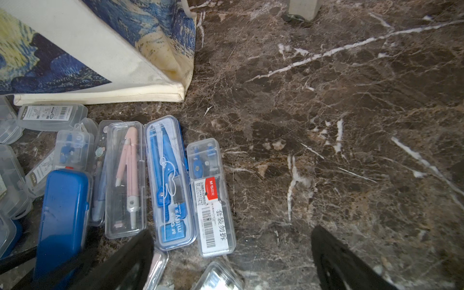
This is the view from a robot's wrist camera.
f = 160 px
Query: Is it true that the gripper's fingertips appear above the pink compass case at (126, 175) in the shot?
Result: No.
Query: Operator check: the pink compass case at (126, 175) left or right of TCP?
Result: Left.
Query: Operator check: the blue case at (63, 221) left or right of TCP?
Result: Left.
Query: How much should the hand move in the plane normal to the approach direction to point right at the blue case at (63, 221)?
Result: Left by 8.0 inches and down by 3.0 inches.
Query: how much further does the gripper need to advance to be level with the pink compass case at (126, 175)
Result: About 4.4 inches.
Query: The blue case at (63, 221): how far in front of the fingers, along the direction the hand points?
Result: About 2.8 inches.
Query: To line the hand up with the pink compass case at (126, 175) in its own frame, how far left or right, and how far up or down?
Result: Left by 5.6 inches and down by 1.8 inches.
